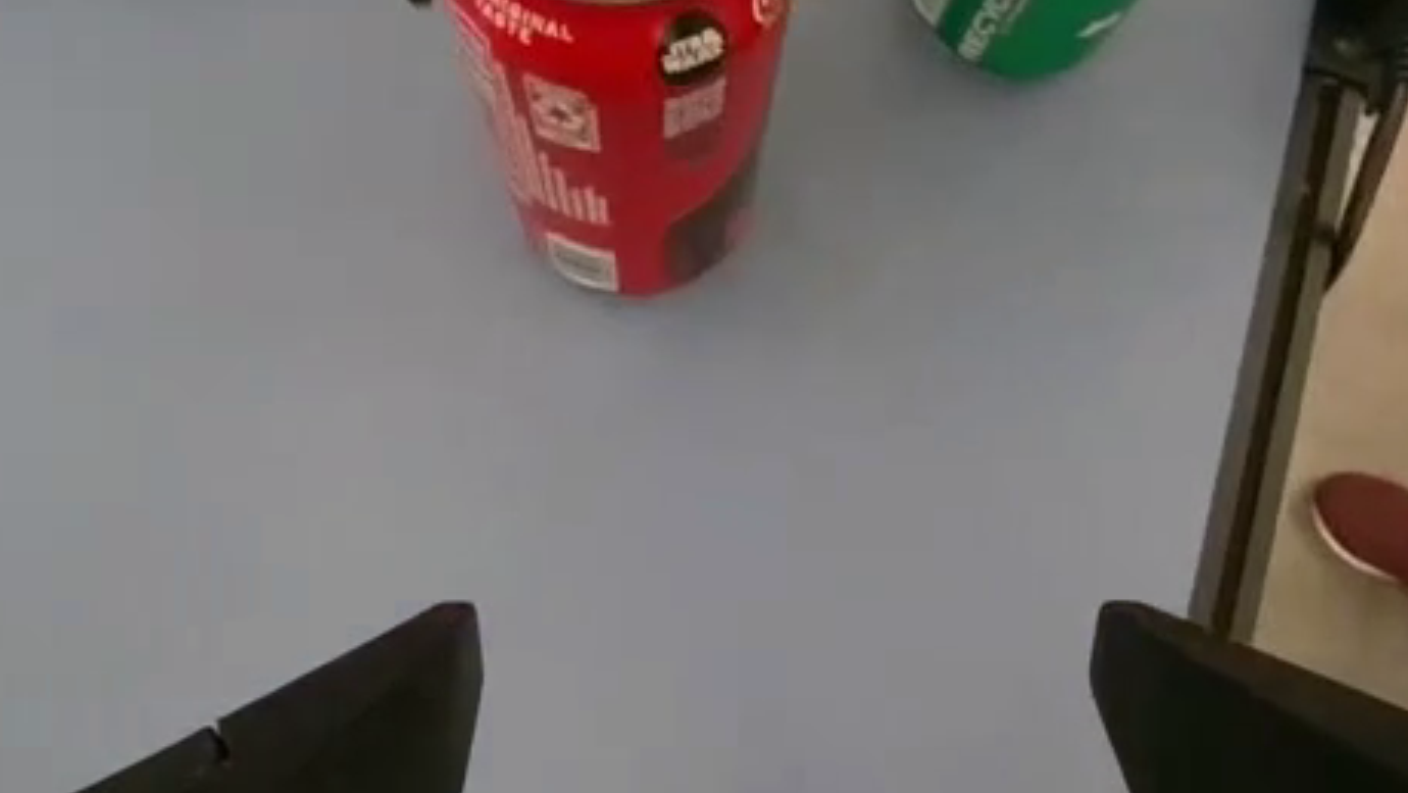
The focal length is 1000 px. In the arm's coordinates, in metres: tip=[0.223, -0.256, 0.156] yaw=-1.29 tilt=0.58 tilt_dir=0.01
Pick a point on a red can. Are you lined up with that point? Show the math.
Red can: pixel (622, 99)
Going straight down, the gripper lands at: (638, 668)
Gap right in the image: about -0.015 m
Gap up in the image: about 0.094 m
Image right, in the arm's axes = (cos(yaw), sin(yaw)) = (cos(-1.29), sin(-1.29)) = (0.277, -0.961)
Image up, in the arm's axes = (-sin(yaw), cos(yaw)) = (0.961, 0.277)
Move = gap right * image right + gap up * image up = -0.015 * (0.277, -0.961) + 0.094 * (0.961, 0.277) = (0.086, 0.040) m
Target = tip + move = (0.223, -0.256) + (0.086, 0.040) = (0.309, -0.216) m
Length of the move = sqrt(0.086^2 + 0.040^2) = 0.095 m
Lined up (within 0.02 m)? 0.095 >= 0.02, so no
